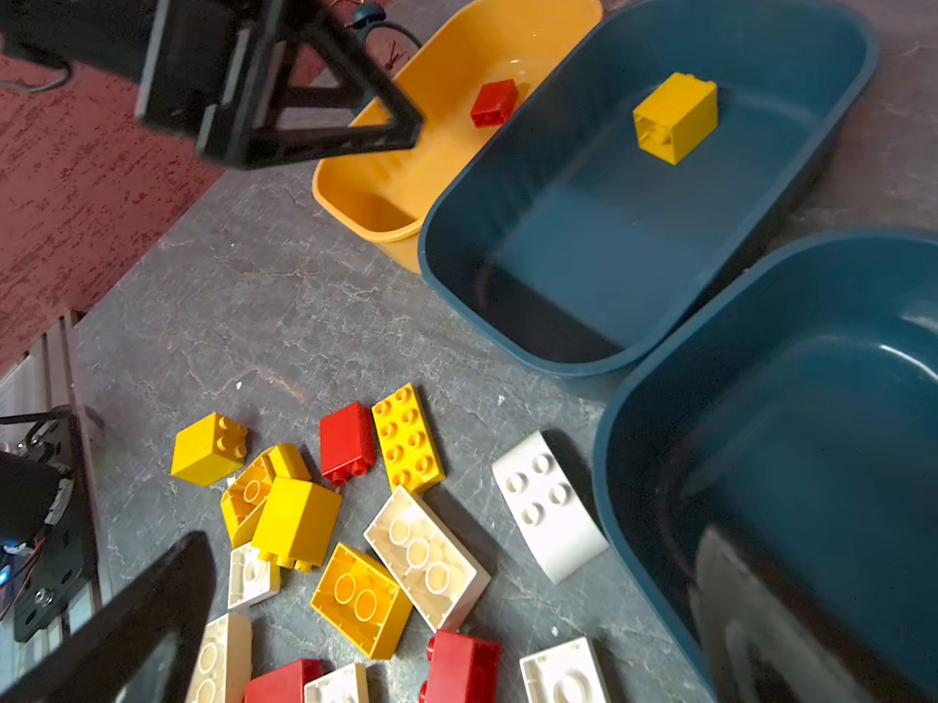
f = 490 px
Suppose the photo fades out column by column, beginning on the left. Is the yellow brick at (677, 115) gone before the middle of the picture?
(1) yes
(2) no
2

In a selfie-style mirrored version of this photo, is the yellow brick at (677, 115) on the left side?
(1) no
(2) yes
2

